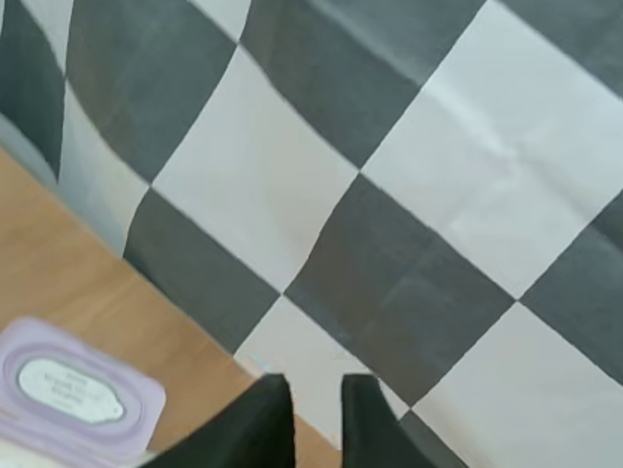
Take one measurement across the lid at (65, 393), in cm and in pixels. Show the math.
Real span ≈ 5.2 cm
Endpoints: (47, 433), (88, 346)
Span in pixels = √((88 - 47)² + (433 - 346)²) = 96 px
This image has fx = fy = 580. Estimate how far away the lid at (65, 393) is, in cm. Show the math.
Depth = focal length · real span / span in pixels = 580 · 5.2 / 96 = 31.4 cm
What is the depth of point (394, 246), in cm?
42.9
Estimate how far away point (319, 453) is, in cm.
40.4
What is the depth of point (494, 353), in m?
0.418
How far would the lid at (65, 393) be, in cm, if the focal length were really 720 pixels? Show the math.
Depth = focal length · real span / span in pixels = 720 · 5.2 / 96 = 39.0 cm
